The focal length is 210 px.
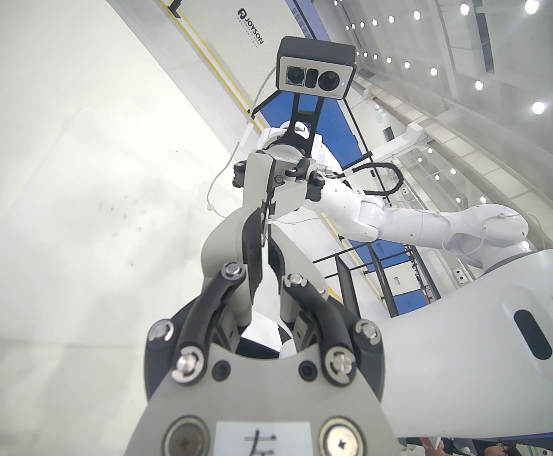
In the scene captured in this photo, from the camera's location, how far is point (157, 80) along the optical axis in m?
0.434

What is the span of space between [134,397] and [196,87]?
2.653 meters

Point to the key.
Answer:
(265, 216)

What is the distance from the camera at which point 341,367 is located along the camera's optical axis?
0.061 m

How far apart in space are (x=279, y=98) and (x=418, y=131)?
13.542 ft

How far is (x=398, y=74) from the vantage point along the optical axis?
18.505 ft

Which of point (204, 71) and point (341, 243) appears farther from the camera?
point (341, 243)

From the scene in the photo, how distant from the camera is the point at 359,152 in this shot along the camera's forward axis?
3.359 m

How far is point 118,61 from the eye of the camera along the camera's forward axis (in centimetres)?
35.1

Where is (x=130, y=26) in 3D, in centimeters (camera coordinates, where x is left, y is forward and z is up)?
(114.9, 154.7, 169.1)

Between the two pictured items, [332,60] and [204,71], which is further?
[204,71]

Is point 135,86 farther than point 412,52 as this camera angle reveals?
No

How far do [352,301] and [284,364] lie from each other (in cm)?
247.9

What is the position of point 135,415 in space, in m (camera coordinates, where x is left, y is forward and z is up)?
(0.143, 0.205, -0.199)

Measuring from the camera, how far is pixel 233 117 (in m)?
2.699

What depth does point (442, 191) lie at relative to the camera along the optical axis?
5158 mm

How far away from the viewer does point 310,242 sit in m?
3.284

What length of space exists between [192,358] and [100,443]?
0.239 metres
